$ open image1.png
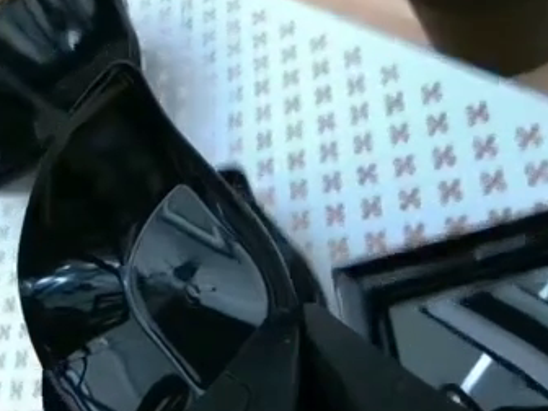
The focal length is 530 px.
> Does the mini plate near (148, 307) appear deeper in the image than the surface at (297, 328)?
Yes
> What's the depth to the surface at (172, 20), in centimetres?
Approximately 22.8 centimetres
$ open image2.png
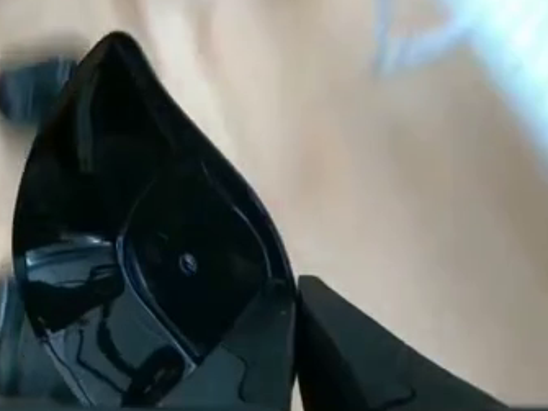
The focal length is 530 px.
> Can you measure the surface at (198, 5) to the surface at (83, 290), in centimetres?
Approximately 36.9 centimetres
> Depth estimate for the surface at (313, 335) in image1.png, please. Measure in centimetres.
Approximately 8.9 centimetres
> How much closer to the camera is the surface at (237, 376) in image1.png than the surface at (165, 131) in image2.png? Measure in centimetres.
5.5 centimetres
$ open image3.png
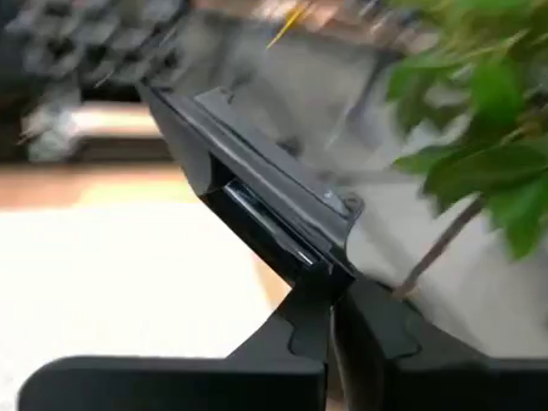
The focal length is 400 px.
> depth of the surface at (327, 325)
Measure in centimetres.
Approximately 6.9 centimetres
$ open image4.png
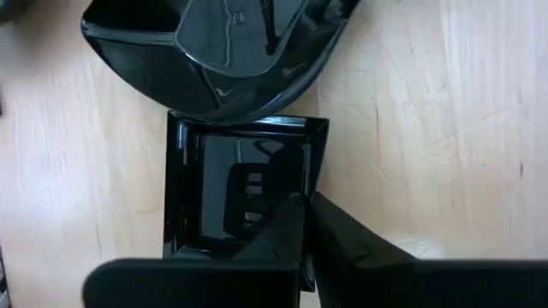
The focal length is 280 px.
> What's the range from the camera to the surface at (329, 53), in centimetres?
Approximately 9.3 centimetres
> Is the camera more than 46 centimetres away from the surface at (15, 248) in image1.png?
No
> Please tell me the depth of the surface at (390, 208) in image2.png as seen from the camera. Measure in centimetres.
Approximately 34.6 centimetres
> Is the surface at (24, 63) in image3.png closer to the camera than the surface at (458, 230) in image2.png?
No
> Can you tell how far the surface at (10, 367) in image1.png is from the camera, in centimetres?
Approximately 18.7 centimetres
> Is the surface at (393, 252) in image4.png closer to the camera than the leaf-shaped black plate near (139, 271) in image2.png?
Yes
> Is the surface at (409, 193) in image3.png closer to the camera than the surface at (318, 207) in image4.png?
No
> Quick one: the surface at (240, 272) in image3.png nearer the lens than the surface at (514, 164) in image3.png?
No
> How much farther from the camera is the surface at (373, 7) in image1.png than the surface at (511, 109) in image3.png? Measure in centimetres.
19.6 centimetres
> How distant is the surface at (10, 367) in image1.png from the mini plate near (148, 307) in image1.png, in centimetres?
Approximately 9.4 centimetres
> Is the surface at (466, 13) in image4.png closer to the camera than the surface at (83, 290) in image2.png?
Yes
